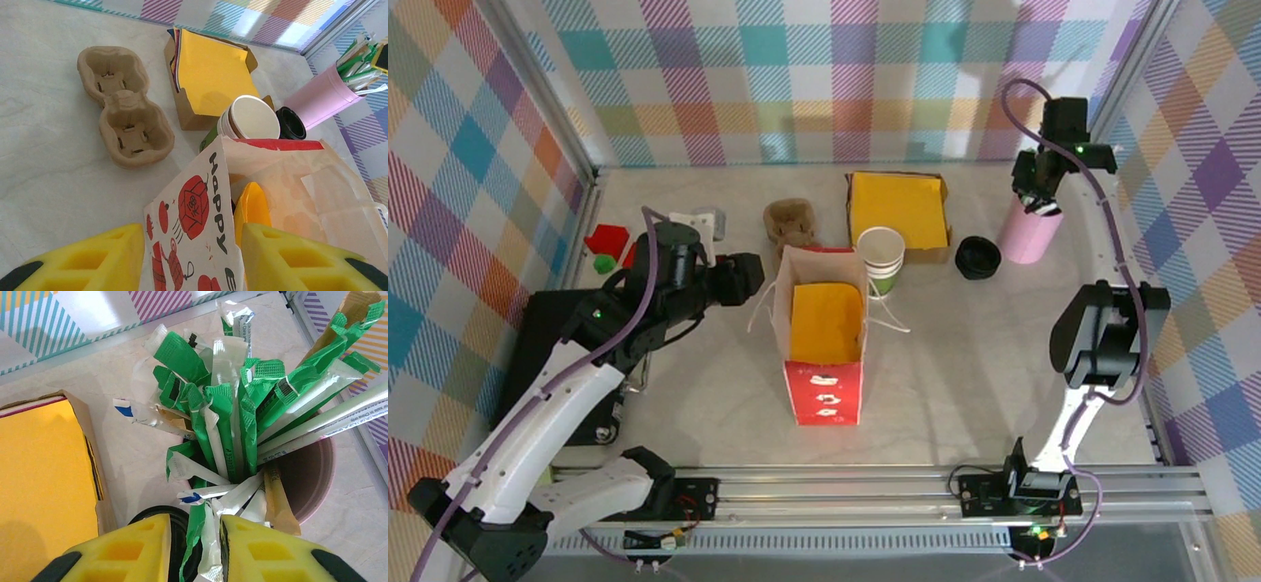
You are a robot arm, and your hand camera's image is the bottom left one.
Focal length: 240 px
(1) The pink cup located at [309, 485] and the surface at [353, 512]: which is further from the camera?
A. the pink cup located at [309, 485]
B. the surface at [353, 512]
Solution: B
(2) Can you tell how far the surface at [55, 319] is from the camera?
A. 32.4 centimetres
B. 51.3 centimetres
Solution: A
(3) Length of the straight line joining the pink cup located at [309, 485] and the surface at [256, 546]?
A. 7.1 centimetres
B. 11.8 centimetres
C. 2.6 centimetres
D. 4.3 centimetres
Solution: B
